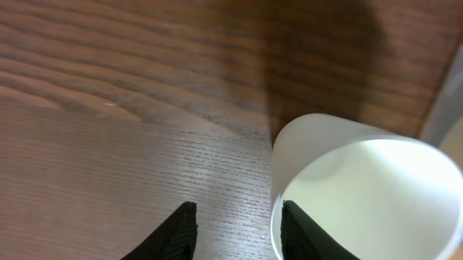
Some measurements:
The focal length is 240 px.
The white cup lies ahead of the gripper tips, along the gripper axis, by 2 cm.
The TCP must translate sideways to align with the white cup, by 9 cm right.
